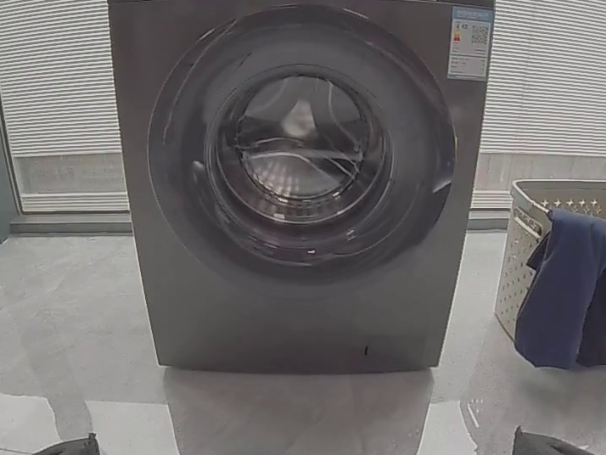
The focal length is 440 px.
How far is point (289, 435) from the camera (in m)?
0.752
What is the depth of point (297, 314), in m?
0.818
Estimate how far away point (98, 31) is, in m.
1.293
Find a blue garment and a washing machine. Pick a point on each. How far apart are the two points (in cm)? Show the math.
Blue garment: at (582, 243), depth: about 73.4 cm
Washing machine: at (300, 66), depth: about 63.5 cm
Difference in the image plane: about 59.2 cm
Depth difference = 73.4 - 63.5 = 9.9 cm
Total distance = sqrt(difference in the image plane^2 + depth difference^2) = sqrt(59.2^2 + 9.9^2) = 60.0 cm
